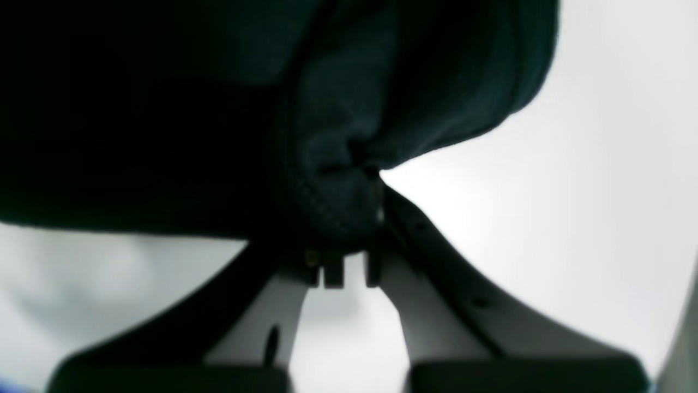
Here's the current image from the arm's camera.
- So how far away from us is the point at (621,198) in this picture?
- 17.7 cm.
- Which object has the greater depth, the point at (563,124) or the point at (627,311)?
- The point at (627,311).
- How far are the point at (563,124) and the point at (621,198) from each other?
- 6.3 cm.
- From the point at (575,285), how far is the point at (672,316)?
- 8.4 cm.
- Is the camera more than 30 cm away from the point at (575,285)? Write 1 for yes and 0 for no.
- 0
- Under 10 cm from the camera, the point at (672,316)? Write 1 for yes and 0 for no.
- 0
